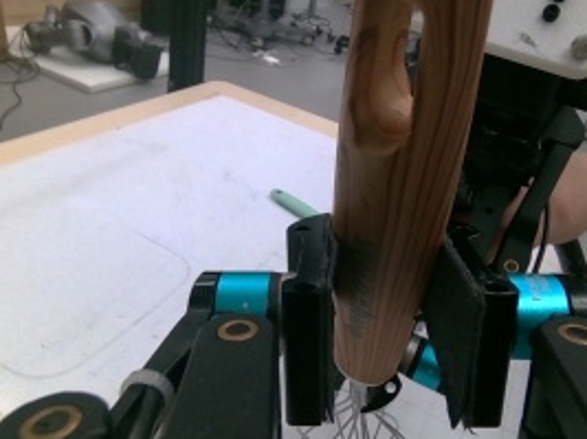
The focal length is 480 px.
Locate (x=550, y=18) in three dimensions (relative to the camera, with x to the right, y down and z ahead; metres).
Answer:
(0.066, -0.052, 0.119)

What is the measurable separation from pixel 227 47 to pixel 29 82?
52.19 inches

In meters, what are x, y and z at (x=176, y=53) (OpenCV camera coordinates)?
(-0.344, -0.495, 1.469)

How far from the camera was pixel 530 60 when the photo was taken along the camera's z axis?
0.392 feet

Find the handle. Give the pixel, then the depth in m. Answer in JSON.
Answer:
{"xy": [403, 167], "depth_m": 0.080}

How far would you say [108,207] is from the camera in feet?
1.43

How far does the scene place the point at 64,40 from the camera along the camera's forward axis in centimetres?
237.4

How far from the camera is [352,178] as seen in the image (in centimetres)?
8.5

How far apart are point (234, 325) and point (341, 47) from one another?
12.947 ft

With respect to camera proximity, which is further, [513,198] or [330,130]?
[330,130]

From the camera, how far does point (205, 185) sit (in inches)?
19.50

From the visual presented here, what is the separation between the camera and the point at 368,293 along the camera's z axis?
0.09m

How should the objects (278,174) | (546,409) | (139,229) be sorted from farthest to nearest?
(278,174) → (139,229) → (546,409)

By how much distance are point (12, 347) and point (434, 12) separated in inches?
12.56

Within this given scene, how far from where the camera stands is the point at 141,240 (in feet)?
1.33

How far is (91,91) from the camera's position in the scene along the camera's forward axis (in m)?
2.22

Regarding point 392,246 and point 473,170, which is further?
point 473,170

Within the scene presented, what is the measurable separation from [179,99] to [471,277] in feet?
2.28
